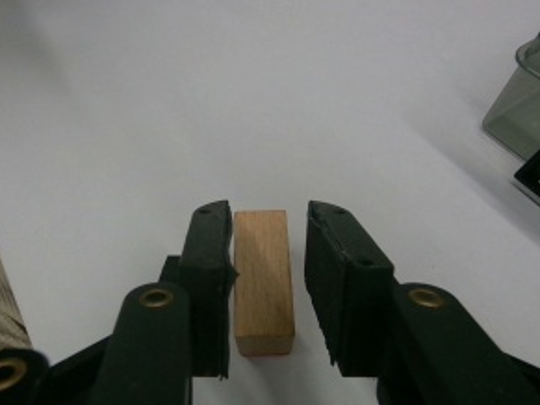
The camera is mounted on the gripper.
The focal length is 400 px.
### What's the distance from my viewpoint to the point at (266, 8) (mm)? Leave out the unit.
209

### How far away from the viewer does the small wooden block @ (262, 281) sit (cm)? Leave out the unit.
9.0

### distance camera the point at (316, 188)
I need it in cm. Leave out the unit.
15.1

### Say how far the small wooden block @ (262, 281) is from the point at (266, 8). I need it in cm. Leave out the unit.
16.7

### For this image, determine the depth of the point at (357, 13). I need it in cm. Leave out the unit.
20.8

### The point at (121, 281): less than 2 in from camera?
No.

